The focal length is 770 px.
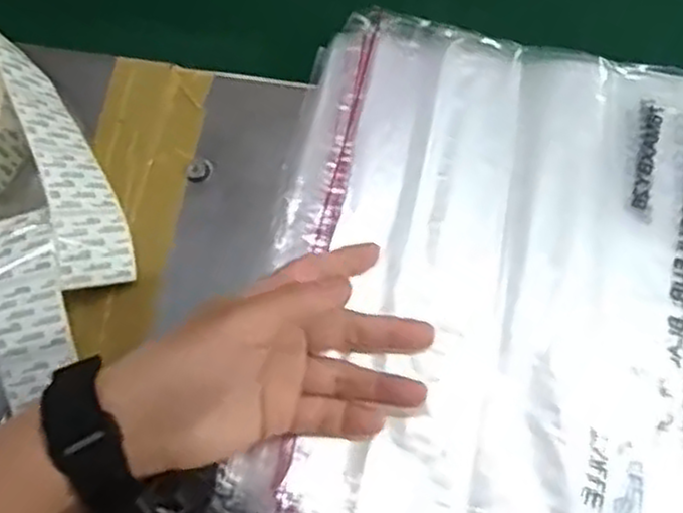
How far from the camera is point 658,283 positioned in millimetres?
398

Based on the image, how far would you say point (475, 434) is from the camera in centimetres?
37.9

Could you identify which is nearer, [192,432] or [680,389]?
[192,432]

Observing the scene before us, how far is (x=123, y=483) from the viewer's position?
1.010 feet

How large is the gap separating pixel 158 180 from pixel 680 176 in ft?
0.957

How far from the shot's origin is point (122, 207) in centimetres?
44.1

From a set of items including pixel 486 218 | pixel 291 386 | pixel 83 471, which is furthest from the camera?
pixel 486 218

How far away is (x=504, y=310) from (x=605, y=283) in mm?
56

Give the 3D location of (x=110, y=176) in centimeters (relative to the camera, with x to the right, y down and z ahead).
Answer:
(-13.0, -4.5, 44.5)

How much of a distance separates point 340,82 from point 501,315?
0.522ft

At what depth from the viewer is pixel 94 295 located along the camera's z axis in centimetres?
42.1

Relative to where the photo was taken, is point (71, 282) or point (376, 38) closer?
point (71, 282)

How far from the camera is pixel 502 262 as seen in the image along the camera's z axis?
40.6 centimetres

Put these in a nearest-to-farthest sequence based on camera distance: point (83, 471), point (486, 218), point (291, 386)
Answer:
point (83, 471), point (291, 386), point (486, 218)

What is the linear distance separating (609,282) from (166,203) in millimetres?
247

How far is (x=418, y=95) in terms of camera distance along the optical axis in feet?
1.421

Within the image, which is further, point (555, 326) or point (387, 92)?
point (387, 92)

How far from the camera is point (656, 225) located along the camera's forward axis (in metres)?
0.408

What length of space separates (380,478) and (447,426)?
41 mm

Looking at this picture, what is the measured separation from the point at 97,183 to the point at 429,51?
198mm

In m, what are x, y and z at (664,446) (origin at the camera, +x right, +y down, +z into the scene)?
(0.159, 0.093, 0.373)

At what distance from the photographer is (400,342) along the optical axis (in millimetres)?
396

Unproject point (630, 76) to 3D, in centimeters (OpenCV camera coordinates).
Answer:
(16.5, -10.2, 43.2)
